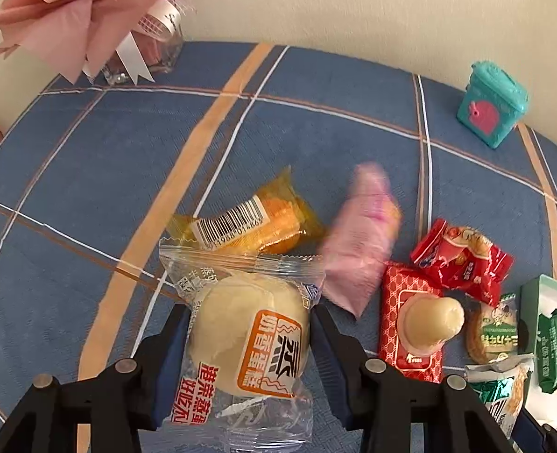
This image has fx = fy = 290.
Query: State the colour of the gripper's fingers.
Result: The gripper's fingers are black.
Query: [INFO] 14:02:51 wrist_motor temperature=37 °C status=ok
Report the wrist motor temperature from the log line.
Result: 37 °C
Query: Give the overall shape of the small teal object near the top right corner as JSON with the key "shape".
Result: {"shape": "box-like"}
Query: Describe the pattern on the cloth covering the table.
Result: It has crossing stripes and thin lines that form large checks.
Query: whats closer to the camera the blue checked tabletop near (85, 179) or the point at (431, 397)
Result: The point at (431, 397).
